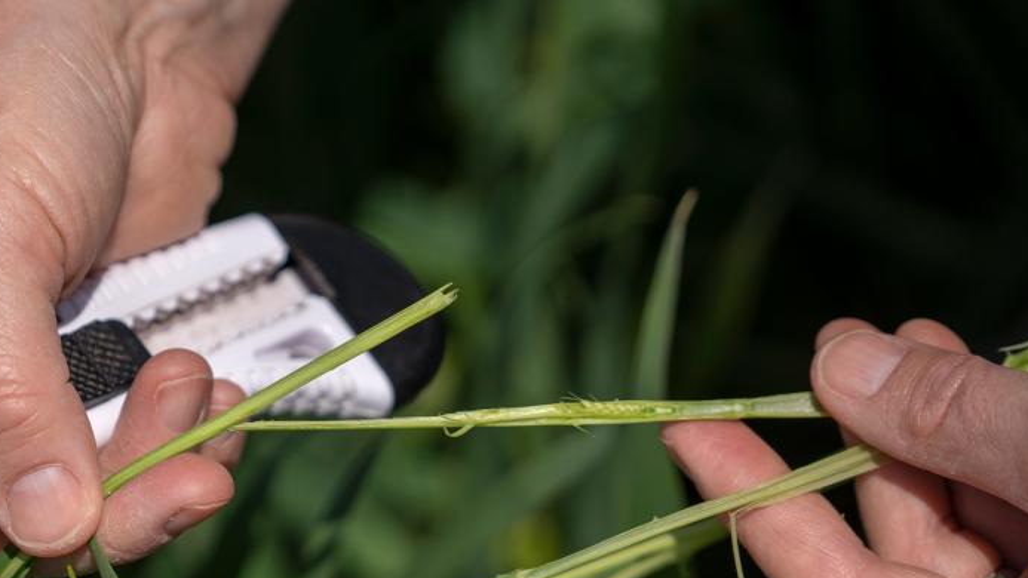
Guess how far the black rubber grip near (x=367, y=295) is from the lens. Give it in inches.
15.0

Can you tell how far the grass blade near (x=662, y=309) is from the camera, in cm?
37.6

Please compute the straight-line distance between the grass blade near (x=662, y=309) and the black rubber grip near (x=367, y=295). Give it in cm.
5.3

